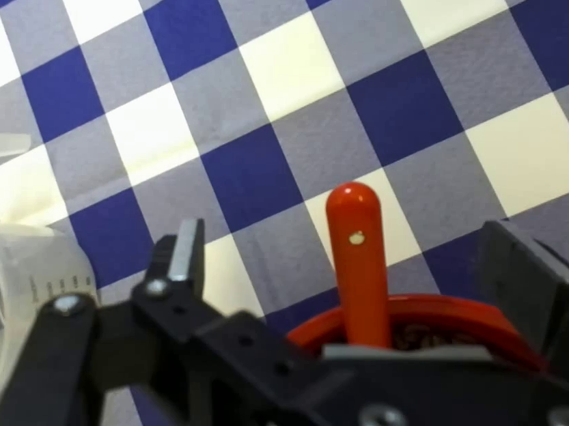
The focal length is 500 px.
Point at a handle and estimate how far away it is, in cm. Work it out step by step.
Location: (352, 201)
Opposite edges: (335, 267), (385, 263)
Size in the image = sqrt((385 - 335)^2 + (267 - 263)^2) = 50 px
Physical size ≈ 1.6 cm
Distance = focal length * physical size / size in the image = 500 * 1.6 / 50 = 16.0 cm
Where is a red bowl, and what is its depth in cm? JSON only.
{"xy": [458, 319], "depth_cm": 18.1}
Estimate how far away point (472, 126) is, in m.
0.23
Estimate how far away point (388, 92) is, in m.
0.24
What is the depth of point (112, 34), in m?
0.28
